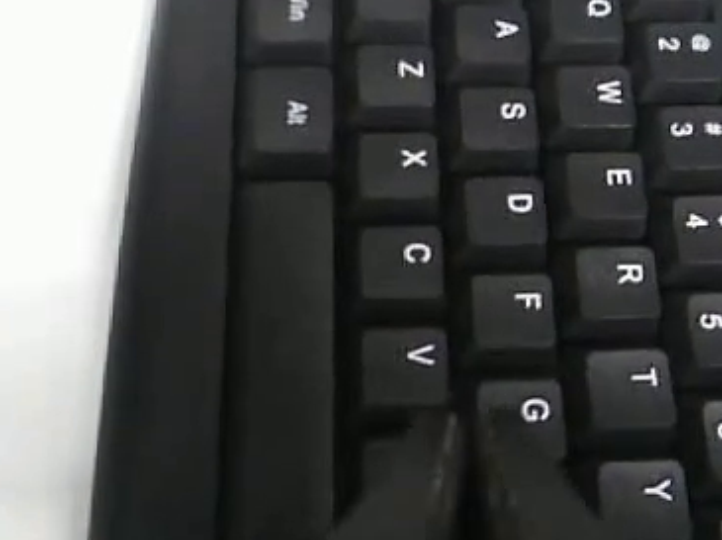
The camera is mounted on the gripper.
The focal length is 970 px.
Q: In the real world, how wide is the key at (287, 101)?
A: 0.018 m
